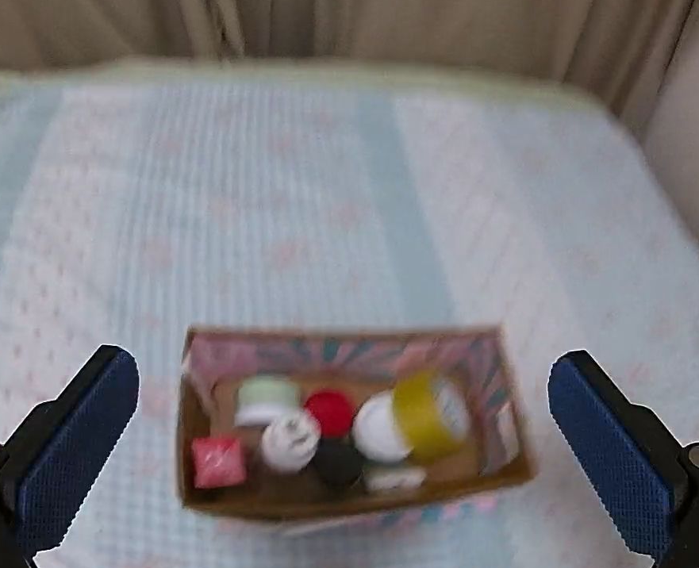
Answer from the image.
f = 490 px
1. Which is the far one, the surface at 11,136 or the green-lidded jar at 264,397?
The surface at 11,136 sits farther back.
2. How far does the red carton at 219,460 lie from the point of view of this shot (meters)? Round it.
0.39 m, roughly.
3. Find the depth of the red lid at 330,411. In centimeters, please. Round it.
I'd say 51 cm.
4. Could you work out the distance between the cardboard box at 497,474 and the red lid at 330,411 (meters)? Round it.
About 0.19 m, straight-line.
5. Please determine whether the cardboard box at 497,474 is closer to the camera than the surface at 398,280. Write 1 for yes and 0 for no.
1
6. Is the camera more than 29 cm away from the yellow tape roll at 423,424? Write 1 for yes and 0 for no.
1
